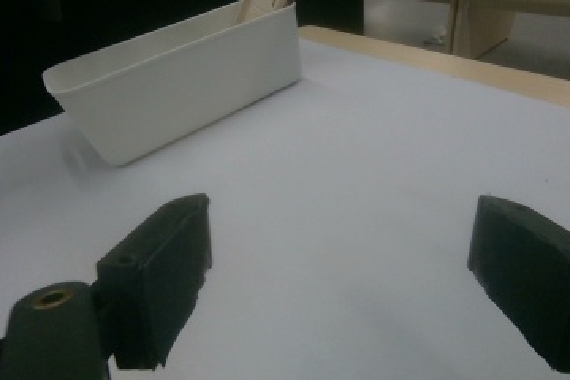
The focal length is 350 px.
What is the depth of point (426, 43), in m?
2.120
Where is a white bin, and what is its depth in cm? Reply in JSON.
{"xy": [141, 91], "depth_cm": 34.1}
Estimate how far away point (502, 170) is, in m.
0.282
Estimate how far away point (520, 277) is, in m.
0.078
